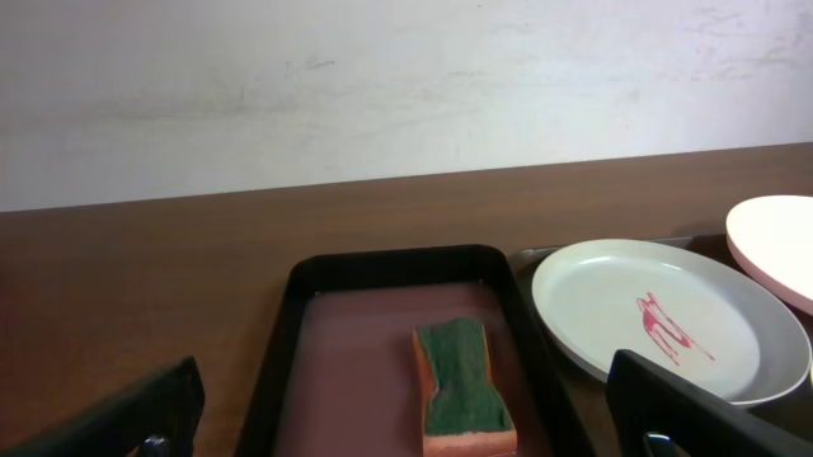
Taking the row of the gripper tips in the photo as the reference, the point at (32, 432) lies below it.
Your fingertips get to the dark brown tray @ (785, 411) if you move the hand 0.241 metres to the right, 0.147 metres down and 0.113 metres forward.
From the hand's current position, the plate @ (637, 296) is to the right.
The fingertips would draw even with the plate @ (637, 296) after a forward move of 0.226 metres.
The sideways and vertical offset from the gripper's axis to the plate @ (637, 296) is 0.201 metres to the right and 0.138 metres down.
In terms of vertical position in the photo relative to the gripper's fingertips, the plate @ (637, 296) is further up.
